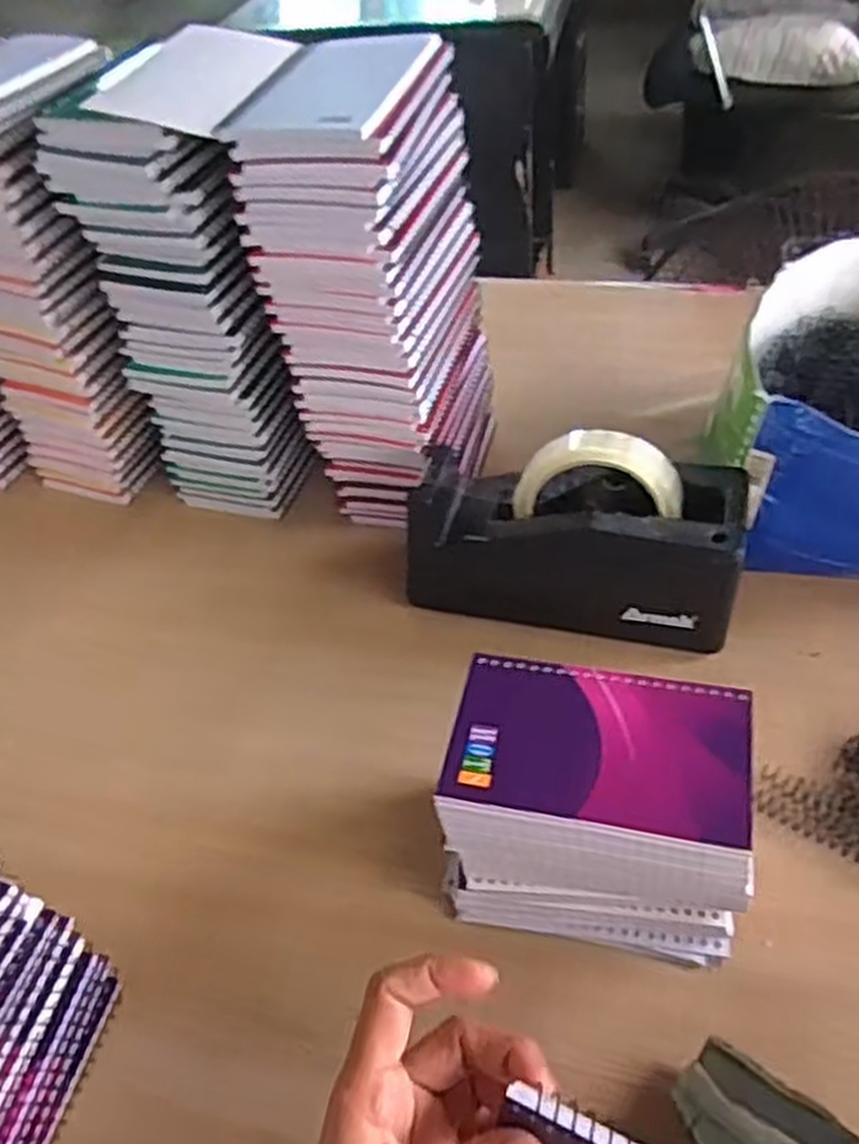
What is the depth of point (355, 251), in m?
0.544
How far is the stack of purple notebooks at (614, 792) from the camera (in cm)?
42.0
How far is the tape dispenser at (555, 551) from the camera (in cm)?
54.5
